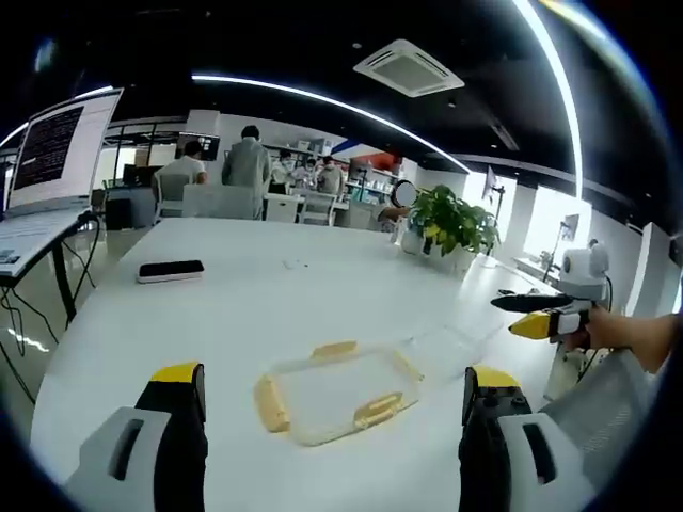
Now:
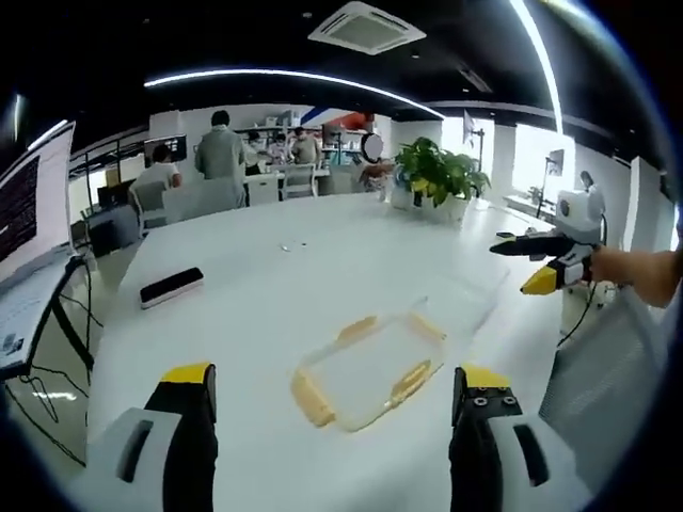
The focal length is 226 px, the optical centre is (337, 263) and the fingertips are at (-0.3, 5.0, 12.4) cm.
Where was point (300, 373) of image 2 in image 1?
[267, 378]
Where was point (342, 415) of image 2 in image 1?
[298, 428]
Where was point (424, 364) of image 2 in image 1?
[395, 395]
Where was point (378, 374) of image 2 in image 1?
[344, 398]
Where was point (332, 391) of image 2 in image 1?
[294, 403]
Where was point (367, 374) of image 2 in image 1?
[335, 395]
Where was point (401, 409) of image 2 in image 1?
[363, 435]
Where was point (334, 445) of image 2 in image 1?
[285, 455]
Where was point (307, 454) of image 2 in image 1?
[253, 457]
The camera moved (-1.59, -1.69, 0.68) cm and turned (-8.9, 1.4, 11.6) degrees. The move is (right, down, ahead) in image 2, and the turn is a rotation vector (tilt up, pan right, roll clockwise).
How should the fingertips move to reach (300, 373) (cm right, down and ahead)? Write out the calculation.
In image 1: (267, 378)
Lens distortion: too large to triangulate
Depth by eye ≈ 23.3 cm
Right of the camera ≈ -4.3 cm
Down from the camera ≈ 12.5 cm
Offset = (right, down, depth) - fingertips = (-4.3, 12.5, 23.3) - (-0.3, 5.0, 12.4) = (-4.0, 7.5, 10.9) cm
Would closing now pinch that exact spot? no
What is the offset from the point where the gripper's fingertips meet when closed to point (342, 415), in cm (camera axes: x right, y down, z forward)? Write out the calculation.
In image 1: (298, 428)
Lens distortion: too large to triangulate
Depth by eye ≈ 18.7 cm
Right of the camera ≈ 0.4 cm
Down from the camera ≈ 15.0 cm
Offset = (right, down, depth) - fingertips = (0.4, 15.0, 18.7) - (-0.3, 5.0, 12.4) = (0.7, 10.0, 6.3) cm
Would closing now pinch that exact spot? no
